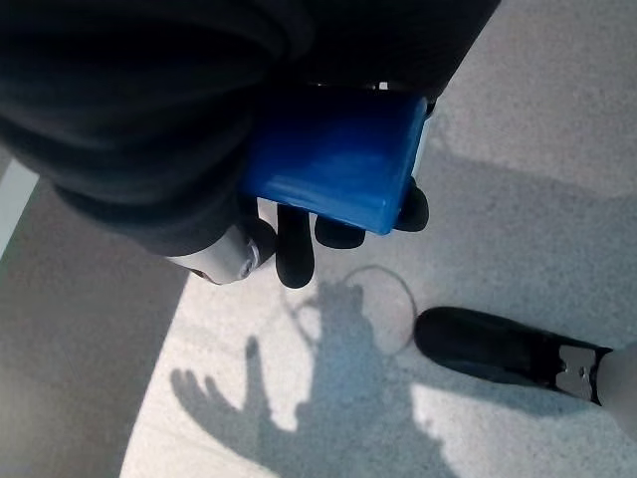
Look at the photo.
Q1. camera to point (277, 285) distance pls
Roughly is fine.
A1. 0.42 meters

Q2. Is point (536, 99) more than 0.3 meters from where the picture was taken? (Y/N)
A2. Y

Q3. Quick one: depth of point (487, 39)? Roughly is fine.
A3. 0.47 meters

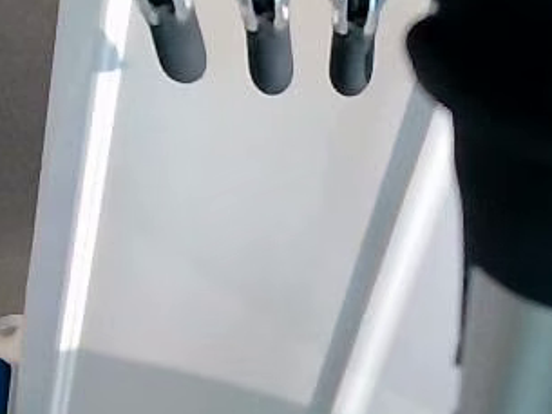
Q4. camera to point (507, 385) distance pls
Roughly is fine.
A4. 0.07 meters

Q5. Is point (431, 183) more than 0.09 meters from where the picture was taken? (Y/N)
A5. Y

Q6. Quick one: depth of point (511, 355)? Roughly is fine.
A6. 0.07 meters

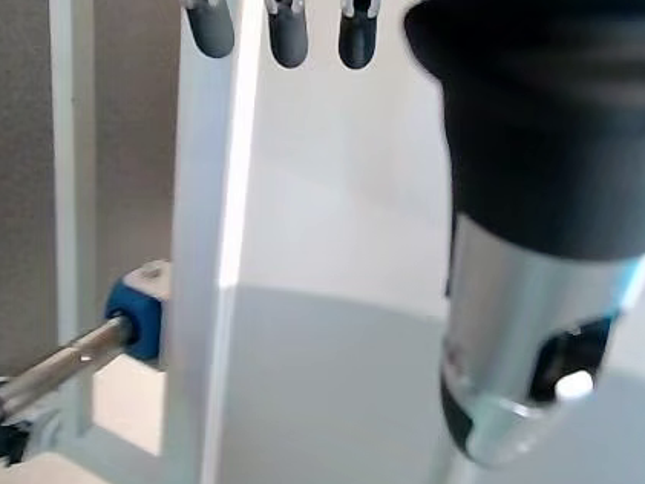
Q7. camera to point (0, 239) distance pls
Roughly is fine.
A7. 0.58 meters

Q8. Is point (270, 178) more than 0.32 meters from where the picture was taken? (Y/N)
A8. N

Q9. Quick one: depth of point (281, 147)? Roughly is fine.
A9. 0.19 meters

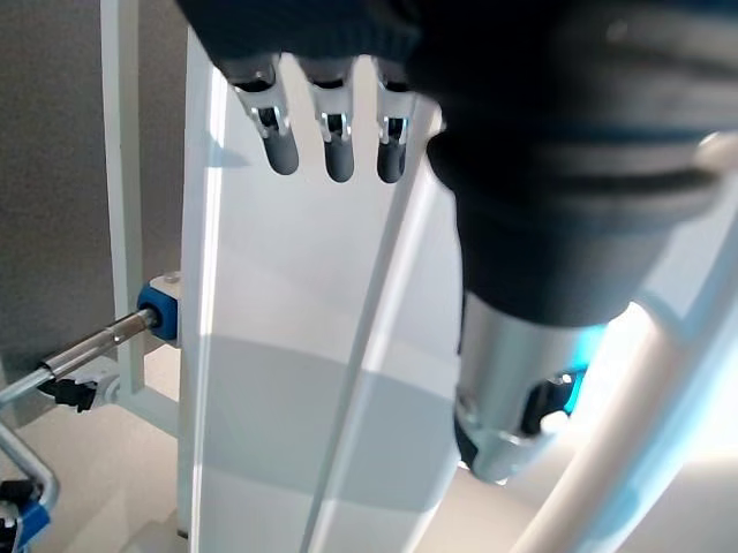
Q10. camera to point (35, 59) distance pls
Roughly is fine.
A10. 0.45 meters

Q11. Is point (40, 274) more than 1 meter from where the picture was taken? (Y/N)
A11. N

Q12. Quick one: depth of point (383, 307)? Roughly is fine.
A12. 0.19 meters

